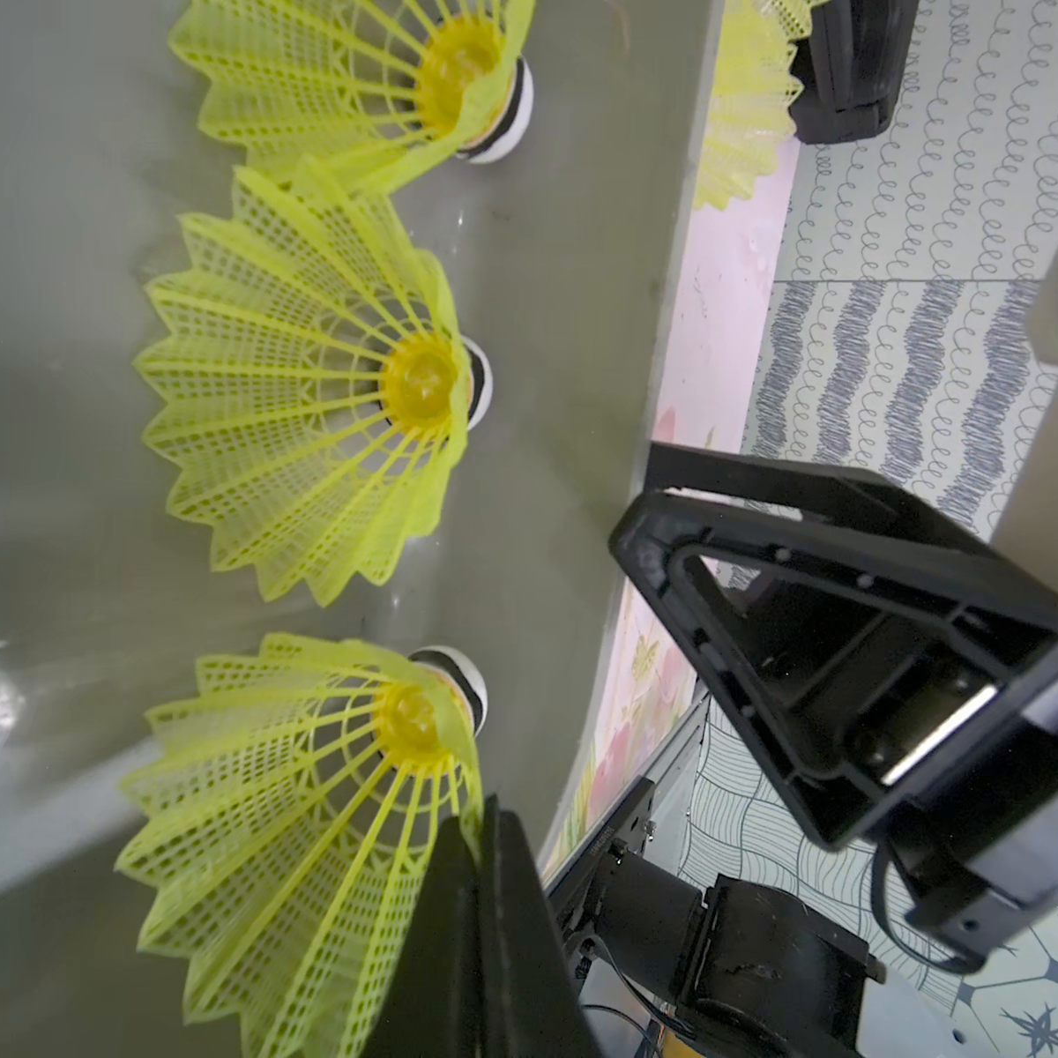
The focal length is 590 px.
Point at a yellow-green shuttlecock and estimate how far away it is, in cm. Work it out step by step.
Position in the image: (375, 85)
Edge pixels: (206, 96), (513, 96)
Size in the image = 513 - 206 = 307 px
True size ≈ 6.2 cm
Distance from the camera = focal length * true size / size in the image = 590 * 6.2 / 307 = 11.9 cm
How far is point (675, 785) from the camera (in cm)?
57.2
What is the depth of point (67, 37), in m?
0.086
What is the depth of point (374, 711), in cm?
12.8
